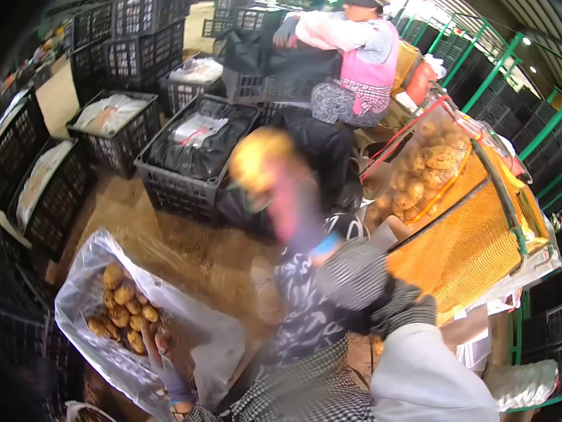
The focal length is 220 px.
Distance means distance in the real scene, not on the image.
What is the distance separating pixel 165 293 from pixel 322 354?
0.388 m

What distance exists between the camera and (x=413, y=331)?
0.209 m

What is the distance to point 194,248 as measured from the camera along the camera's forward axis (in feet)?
2.619

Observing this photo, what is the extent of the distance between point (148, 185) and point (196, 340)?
607 millimetres

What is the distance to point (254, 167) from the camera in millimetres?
273

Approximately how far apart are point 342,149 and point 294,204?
2.314ft

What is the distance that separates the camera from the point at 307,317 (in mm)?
372

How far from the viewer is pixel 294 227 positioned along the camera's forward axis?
11.36 inches

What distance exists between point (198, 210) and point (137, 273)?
14.87 inches

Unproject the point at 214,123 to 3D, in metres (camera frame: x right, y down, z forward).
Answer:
(-0.284, -0.363, 0.822)

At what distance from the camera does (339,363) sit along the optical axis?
37.2 centimetres

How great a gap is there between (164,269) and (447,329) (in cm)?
125.6

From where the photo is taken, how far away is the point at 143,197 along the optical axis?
2.875ft

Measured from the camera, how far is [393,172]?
0.661 meters

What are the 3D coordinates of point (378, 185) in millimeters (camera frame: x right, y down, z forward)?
(350, -96, 726)

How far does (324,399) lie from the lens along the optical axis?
29.5 cm

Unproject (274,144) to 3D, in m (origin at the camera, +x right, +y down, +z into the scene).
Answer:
(-0.009, -0.085, 0.267)

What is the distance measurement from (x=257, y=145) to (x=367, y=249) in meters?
0.208
